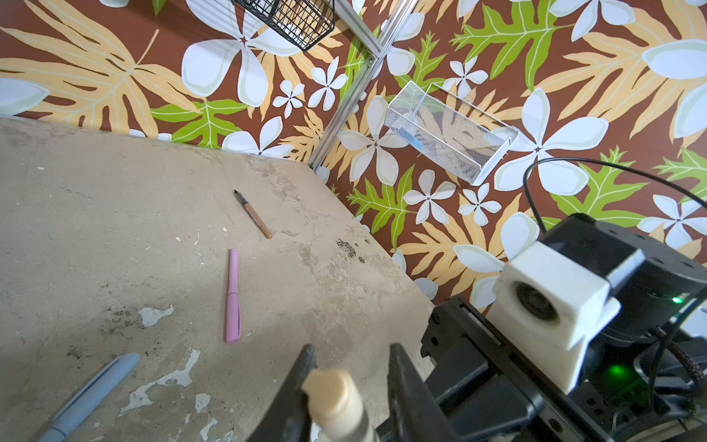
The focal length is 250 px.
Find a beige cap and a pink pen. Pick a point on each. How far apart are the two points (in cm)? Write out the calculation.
Beige cap: pixel (335, 406), depth ≈ 6.3 cm
Pink pen: pixel (232, 302), depth ≈ 31.0 cm
Gap in the image plane ≈ 15.5 cm
Depth gap = 31.0 - 6.3 = 24.7 cm
Distance = √(gap in the image plane² + depth gap²) = √(15.5² + 24.7²) = 29.2 cm
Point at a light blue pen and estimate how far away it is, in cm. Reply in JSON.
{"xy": [94, 392], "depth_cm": 19.2}
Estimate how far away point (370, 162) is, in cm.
79.8
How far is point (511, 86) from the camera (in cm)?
58.5
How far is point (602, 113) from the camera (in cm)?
50.8
